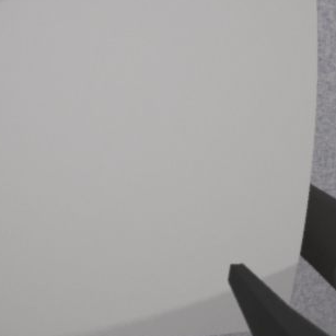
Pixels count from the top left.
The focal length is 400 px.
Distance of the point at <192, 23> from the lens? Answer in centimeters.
33.7
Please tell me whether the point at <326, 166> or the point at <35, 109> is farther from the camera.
point at <326, 166>
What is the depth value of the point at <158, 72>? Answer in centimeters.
34.2
